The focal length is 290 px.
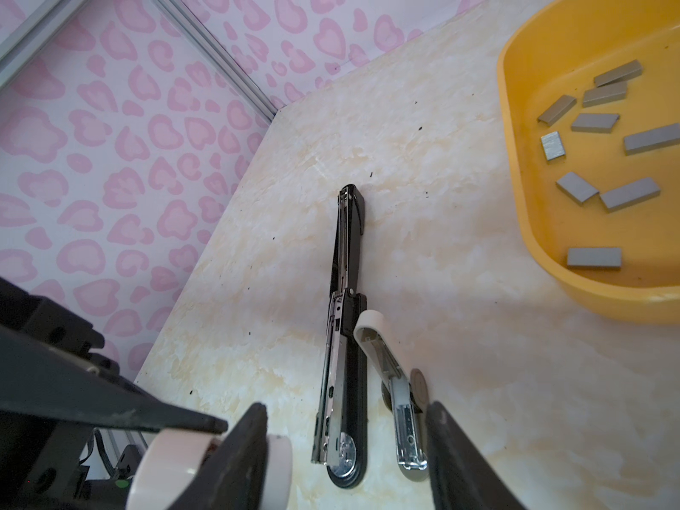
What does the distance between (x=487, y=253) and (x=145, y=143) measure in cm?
71.7

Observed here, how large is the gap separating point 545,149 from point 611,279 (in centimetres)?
11.6

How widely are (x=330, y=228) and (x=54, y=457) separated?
1.023ft

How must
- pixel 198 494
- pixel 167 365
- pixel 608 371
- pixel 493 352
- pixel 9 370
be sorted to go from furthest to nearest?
1. pixel 167 365
2. pixel 493 352
3. pixel 608 371
4. pixel 9 370
5. pixel 198 494

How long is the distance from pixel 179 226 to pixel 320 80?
0.466 meters

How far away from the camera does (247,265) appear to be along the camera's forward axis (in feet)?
1.595

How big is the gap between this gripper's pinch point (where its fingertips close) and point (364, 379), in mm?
171

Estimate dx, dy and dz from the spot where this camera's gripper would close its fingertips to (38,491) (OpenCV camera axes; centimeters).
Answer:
(-11.6, 3.4, 1.7)

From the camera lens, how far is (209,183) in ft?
2.406

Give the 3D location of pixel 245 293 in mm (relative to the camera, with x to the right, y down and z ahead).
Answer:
(-147, 57, 451)

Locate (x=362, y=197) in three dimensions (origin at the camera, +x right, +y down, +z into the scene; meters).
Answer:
(0.029, -0.068, 0.365)

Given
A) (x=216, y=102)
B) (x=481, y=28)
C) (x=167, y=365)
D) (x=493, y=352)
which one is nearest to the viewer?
(x=493, y=352)

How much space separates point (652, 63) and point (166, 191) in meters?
0.787

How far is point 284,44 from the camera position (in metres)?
0.636

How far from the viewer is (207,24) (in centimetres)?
66.9

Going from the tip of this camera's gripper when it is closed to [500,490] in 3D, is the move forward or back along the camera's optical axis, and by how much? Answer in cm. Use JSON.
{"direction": "back", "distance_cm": 3.6}

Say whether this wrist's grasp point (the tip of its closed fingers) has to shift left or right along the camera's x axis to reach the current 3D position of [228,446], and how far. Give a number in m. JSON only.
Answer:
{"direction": "left", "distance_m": 0.030}

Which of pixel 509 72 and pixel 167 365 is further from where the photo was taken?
pixel 167 365

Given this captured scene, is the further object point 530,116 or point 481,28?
point 481,28

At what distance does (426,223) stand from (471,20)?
322 mm

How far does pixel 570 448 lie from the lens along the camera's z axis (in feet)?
0.521

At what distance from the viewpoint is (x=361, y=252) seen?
13.09 inches

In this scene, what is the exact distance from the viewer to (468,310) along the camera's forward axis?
0.228 meters

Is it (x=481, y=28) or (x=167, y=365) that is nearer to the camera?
(x=481, y=28)

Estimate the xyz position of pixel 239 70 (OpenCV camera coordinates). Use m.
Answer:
(-0.258, -0.445, 0.741)

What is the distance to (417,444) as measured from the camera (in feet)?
0.635

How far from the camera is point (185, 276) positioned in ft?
2.315
